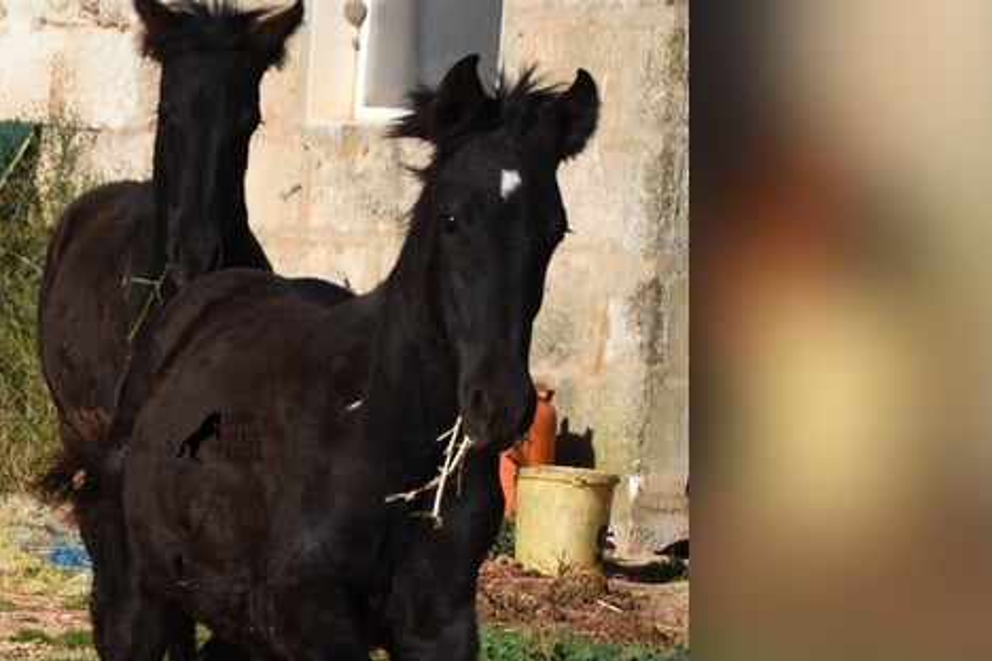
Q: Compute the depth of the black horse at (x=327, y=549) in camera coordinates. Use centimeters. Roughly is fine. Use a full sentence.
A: Seen from the camera, the black horse at (x=327, y=549) lies at a depth of 469 cm.
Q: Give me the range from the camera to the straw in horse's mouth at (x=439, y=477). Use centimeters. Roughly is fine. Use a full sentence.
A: The z-distance from the camera to the straw in horse's mouth at (x=439, y=477) is 464 cm.
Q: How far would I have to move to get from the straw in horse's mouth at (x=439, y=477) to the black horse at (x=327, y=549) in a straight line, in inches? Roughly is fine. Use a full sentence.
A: Between the straw in horse's mouth at (x=439, y=477) and the black horse at (x=327, y=549), the distance is 7 in.
